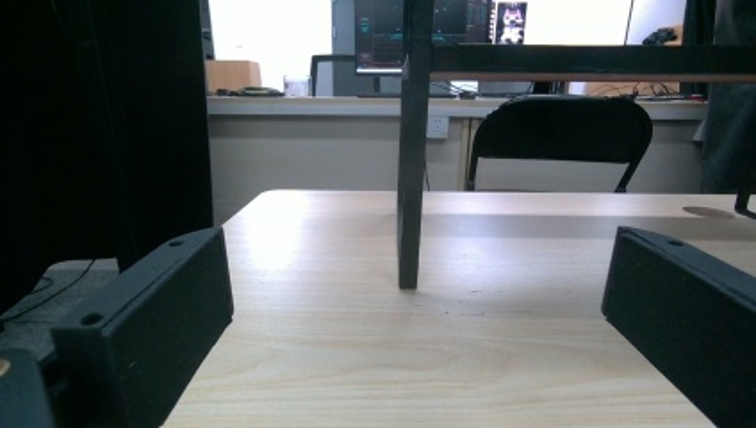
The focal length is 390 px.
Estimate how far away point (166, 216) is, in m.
1.19
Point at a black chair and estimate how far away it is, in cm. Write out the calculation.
Location: (560, 134)
Opposite edges: (473, 142), (650, 144)
Size in the image = sqrt((650 - 473)**2 + (144 - 142)**2) = 177 px
Physical size ~ 42.9 cm
Depth = focal length * physical size / size in the image = 390 * 42.9 / 177 = 94.5 cm
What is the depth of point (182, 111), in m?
1.15
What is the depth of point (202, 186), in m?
1.17
